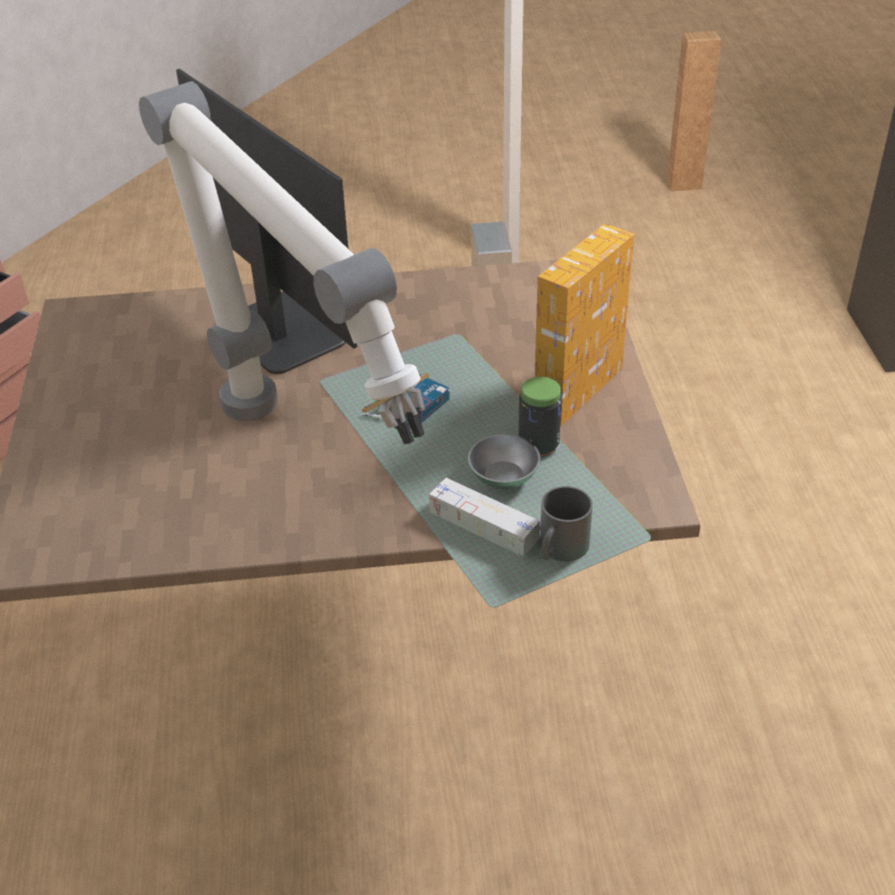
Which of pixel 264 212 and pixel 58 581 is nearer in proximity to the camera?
pixel 264 212

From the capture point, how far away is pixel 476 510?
6.166 feet

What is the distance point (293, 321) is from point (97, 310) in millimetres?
397

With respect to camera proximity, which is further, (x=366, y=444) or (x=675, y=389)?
(x=675, y=389)

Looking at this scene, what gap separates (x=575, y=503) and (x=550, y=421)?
17.2cm

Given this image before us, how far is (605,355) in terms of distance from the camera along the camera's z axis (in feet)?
6.953

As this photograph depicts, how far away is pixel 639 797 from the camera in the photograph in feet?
8.104

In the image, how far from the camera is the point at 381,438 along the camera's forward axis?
207.4cm

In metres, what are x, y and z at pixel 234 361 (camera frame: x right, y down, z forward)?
(-0.355, -0.144, 2.031)

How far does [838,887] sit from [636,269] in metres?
2.139

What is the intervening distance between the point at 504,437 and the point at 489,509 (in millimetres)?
177

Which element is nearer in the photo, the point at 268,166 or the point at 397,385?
the point at 397,385

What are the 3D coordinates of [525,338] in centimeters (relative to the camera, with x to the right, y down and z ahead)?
(14.6, -20.3, 228.1)

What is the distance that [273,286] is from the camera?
2.203 meters

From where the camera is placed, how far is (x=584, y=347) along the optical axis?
6.687 ft

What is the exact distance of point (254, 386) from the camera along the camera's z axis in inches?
82.62

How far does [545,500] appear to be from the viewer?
1843 millimetres
